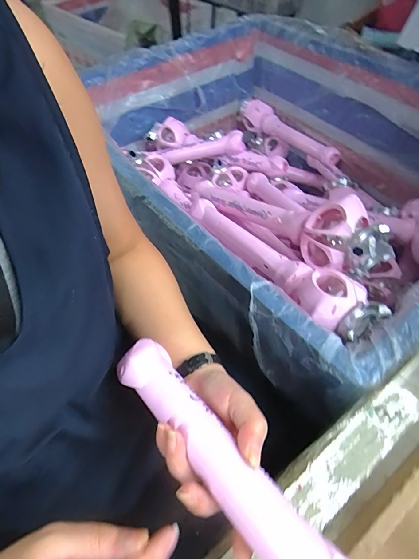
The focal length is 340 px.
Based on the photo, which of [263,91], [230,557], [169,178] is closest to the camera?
[230,557]

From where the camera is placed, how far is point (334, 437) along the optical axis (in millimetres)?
317

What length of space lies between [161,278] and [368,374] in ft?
0.759

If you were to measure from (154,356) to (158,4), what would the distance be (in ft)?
6.876

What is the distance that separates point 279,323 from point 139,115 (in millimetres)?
705

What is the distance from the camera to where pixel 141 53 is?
0.760 metres

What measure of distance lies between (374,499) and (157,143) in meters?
0.815

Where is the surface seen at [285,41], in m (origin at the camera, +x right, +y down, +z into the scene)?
(0.184, -0.573, 0.833)

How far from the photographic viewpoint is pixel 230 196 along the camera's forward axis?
0.590m

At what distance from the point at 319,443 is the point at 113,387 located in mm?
198

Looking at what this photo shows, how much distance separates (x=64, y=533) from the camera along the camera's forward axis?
0.672ft

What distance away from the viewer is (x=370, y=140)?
2.630 feet

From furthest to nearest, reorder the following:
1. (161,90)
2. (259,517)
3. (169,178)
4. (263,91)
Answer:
(263,91) > (161,90) > (169,178) > (259,517)

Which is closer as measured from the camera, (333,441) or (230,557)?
(230,557)

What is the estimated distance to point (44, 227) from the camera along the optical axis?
20.1 centimetres

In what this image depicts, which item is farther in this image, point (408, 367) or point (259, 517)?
point (408, 367)

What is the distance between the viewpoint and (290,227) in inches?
19.66

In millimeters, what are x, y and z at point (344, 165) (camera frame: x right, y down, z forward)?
(349, -294, 890)

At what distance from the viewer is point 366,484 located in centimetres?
29.5

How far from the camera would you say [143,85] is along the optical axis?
0.806 meters

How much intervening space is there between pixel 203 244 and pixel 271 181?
0.404m

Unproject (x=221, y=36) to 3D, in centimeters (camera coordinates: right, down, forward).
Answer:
(3.0, -60.3, 85.7)
